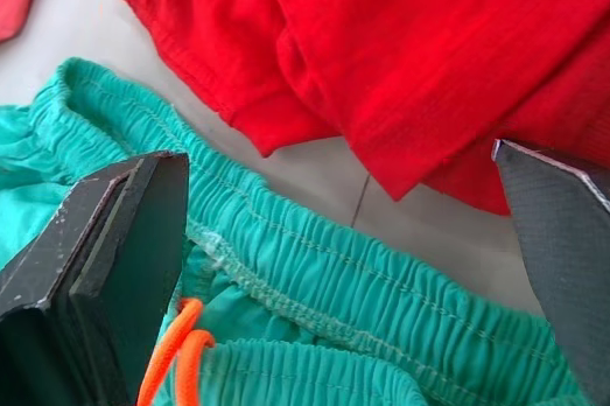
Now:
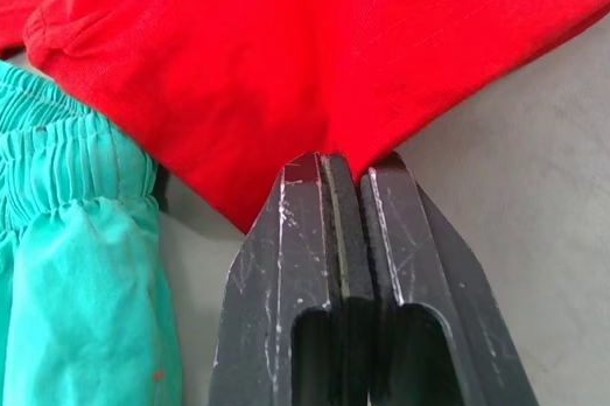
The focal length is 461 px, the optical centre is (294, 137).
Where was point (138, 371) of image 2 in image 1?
out of view
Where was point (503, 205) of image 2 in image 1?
out of view
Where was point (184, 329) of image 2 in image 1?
out of view
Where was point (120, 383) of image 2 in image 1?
out of view
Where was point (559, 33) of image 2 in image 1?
out of view
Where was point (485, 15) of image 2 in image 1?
out of view
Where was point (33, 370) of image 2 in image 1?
out of view
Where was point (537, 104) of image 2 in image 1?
out of view
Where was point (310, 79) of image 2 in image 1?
out of view
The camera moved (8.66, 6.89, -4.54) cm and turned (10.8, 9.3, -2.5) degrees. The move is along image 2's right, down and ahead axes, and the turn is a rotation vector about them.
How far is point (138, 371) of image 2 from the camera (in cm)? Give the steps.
Match in image 1: out of view, so can't triangulate
Depth by eye: about 9.0 cm
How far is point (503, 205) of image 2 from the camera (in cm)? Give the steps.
Match in image 1: out of view, so can't triangulate
Depth by eye: about 9.4 cm
